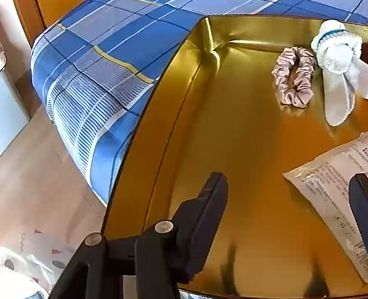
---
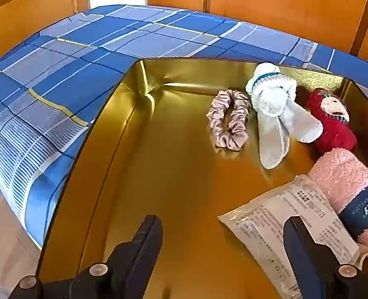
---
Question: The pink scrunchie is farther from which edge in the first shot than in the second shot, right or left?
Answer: left

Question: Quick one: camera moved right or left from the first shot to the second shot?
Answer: right

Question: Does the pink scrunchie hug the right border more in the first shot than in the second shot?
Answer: yes

